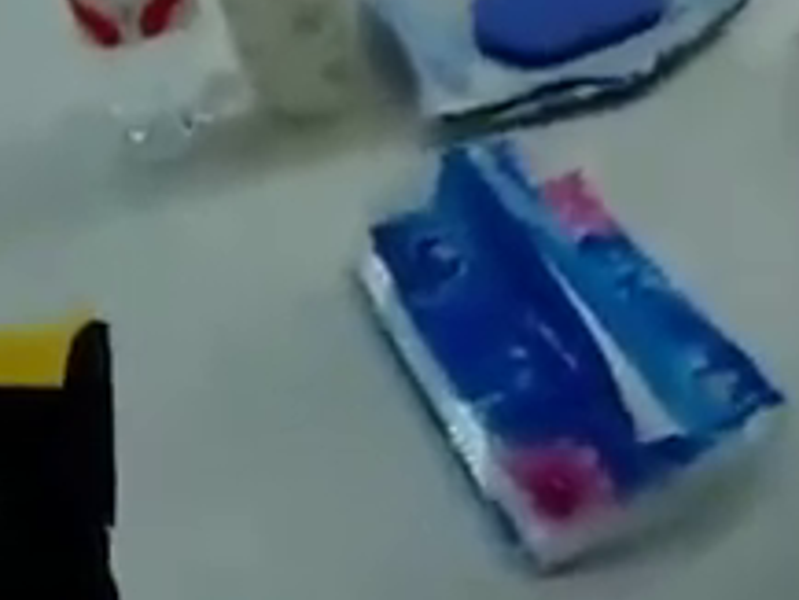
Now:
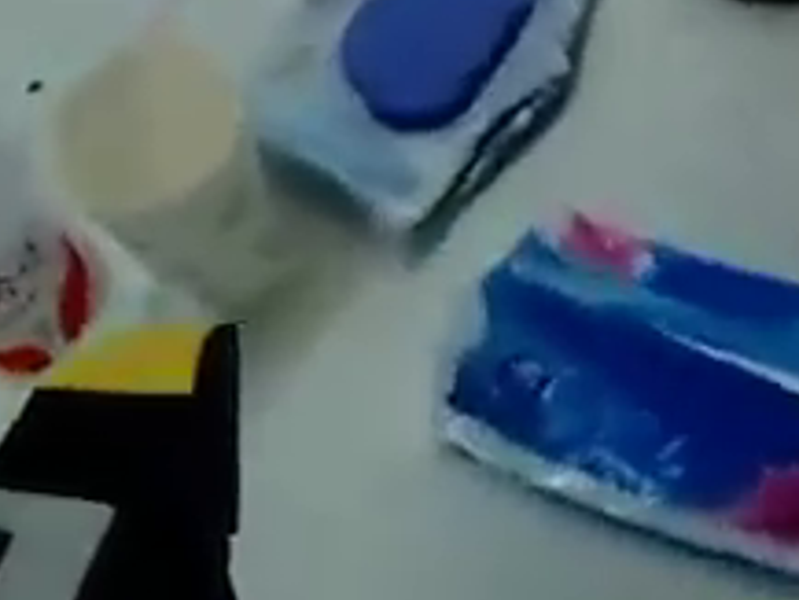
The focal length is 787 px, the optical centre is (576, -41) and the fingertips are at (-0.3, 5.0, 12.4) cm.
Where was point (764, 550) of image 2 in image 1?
[519, 510]
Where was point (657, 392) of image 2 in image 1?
[529, 328]
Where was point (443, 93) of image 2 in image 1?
[535, 44]
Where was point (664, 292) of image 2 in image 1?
[589, 255]
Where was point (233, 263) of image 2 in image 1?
[299, 71]
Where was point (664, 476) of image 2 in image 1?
[488, 396]
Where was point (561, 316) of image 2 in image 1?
[491, 220]
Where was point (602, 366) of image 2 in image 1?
[499, 282]
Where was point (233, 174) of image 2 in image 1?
out of view
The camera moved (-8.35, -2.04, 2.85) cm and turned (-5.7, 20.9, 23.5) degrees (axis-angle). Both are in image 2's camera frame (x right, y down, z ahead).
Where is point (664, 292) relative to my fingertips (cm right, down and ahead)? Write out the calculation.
Match in image 1: (589, 255)
Lens distortion: large, but it has little effect on this depth
With the camera's turn undone = (589, 255) rotated by (5.7, -20.9, -23.5) degrees = (409, 207)
Parallax in x = 409 − 664 = -255 px
Pixels from centre = 409 − 576 = -167 px
Depth = (focal length × move right − pixels from centre × move ahead) ÷ parallax = (787 × (-8.35) − (-167) × 2.85) ÷ (-255) = (-6571.45 − (-475.95)) ÷ (-255) = -6095.5 ÷ (-255) = 23.9 cm
Right of the camera ≈ 2.9 cm
Down from the camera ≈ 10.9 cm
From the fingertips = (right, down, depth) − fingertips = (2.9, 10.9, 23.9) − (-0.3, 5.0, 12.4) = (3.2, 5.9, 11.5) cm
Between the fingers? no
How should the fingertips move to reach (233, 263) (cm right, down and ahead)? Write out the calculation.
Match in image 1: (299, 71)
Lens distortion: too large to triangulate
Estimated depth ≈ 23.0 cm
Right of the camera ≈ -11.4 cm
Down from the camera ≈ 10.1 cm
From the fingertips = (right, down, depth) − fingertips = (-11.4, 10.1, 23.0) − (-0.3, 5.0, 12.4) = (-11.1, 5.1, 10.6) cm
Between the fingers? no
